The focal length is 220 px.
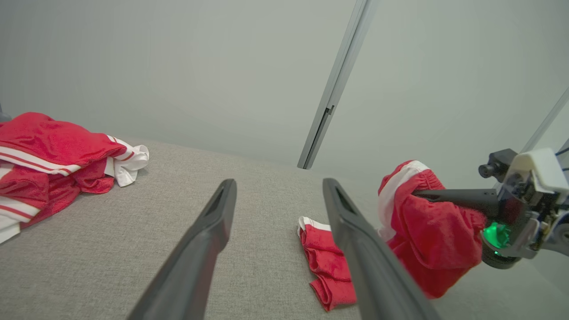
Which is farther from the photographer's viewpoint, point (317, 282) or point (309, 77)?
point (309, 77)

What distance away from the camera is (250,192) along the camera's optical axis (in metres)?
0.36

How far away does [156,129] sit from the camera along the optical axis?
0.67 m

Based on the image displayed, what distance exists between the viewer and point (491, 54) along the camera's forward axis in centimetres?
76.2

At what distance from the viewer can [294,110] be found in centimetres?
73.5

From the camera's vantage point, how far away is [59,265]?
181 millimetres

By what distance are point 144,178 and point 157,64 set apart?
422 mm

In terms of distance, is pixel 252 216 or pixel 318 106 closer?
pixel 252 216

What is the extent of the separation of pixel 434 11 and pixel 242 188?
820 mm

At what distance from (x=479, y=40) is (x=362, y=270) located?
1.04 metres

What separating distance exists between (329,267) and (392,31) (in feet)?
2.46

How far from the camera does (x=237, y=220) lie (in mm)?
291

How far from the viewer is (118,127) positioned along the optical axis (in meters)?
0.64

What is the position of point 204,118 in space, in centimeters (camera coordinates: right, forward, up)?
(-24.8, 68.3, 11.6)

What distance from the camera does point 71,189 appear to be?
0.24 meters

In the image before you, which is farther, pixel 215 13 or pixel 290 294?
pixel 215 13

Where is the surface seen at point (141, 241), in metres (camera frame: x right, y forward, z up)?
(-0.149, 0.225, -0.090)
